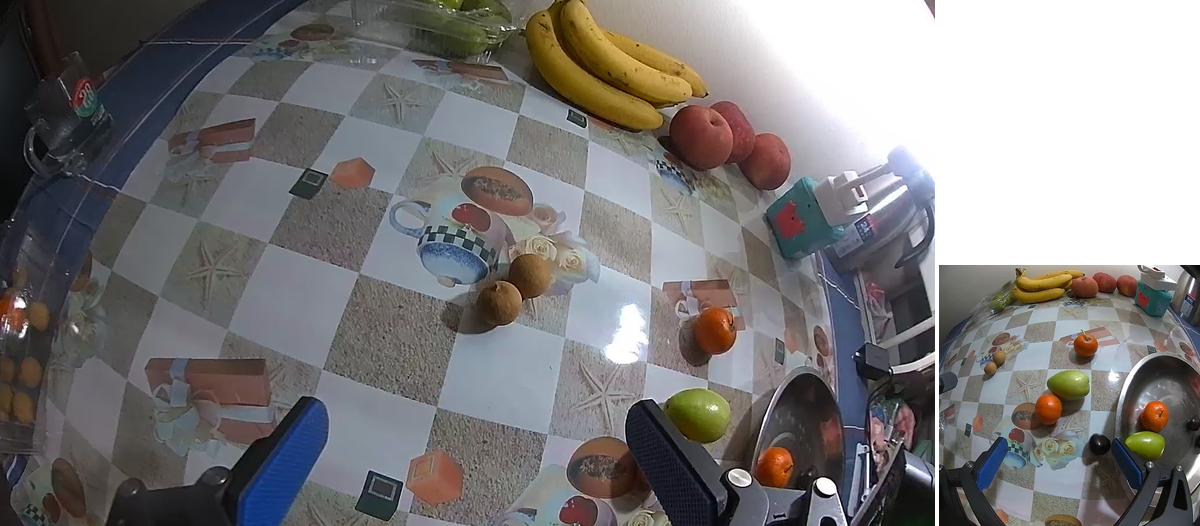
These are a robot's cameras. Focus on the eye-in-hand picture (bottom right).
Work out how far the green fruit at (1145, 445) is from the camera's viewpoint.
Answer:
112mm
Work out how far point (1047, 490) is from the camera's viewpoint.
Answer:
130mm
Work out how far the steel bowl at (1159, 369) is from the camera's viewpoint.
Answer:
155mm
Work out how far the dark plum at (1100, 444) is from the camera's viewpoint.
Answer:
129mm
